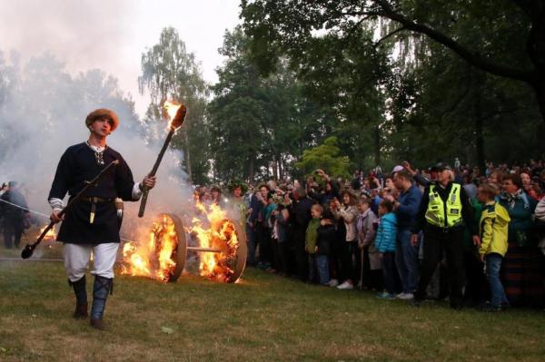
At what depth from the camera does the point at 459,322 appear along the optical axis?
6.91 meters

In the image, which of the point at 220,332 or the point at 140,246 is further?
the point at 140,246

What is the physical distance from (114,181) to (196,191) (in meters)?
6.14

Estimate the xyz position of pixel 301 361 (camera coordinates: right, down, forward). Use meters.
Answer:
(0.24, 1.51, 4.86)

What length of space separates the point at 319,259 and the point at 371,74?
6326mm

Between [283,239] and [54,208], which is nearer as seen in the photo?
[54,208]

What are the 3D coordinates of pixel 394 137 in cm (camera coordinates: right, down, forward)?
(781, -279, 3709)

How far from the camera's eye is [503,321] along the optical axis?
23.1ft

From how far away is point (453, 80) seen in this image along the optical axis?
20094 mm

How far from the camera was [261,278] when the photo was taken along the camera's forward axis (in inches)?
441

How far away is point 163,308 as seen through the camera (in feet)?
23.4

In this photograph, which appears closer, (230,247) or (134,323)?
(134,323)

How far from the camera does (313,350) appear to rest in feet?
17.2

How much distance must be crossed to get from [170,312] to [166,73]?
44.3m

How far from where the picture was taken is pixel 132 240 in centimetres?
1033

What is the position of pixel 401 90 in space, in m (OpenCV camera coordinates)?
(3.40, -2.41, 15.38)

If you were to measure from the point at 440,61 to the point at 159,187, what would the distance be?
14.5 m

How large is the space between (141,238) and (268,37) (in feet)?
21.9

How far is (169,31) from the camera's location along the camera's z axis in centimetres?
5050

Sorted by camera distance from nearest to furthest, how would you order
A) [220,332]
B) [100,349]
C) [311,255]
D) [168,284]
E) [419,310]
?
[100,349] < [220,332] < [419,310] < [168,284] < [311,255]

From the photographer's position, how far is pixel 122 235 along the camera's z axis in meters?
10.7

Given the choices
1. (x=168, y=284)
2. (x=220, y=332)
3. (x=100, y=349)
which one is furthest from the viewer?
(x=168, y=284)

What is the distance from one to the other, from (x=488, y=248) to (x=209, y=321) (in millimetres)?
3917
